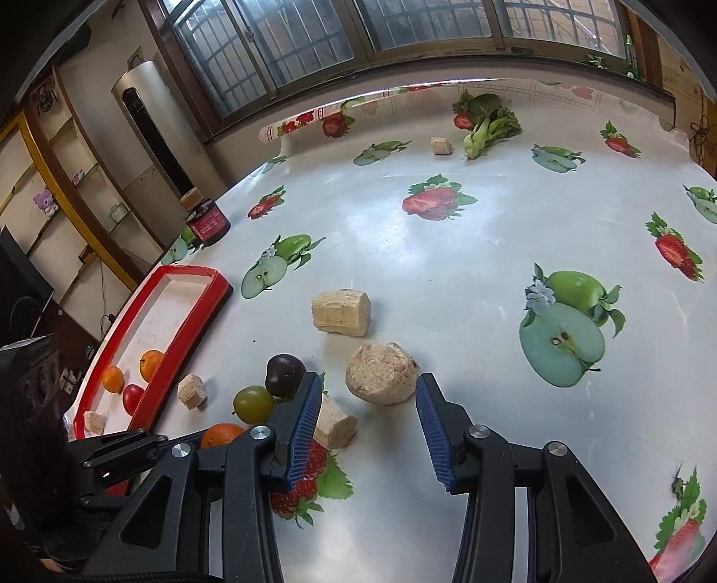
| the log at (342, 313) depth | 6.7in |
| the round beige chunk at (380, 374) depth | 5.3in |
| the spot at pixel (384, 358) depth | 5.4in |
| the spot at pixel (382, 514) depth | 4.4in |
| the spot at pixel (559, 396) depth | 4.6in |
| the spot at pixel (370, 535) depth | 4.2in |
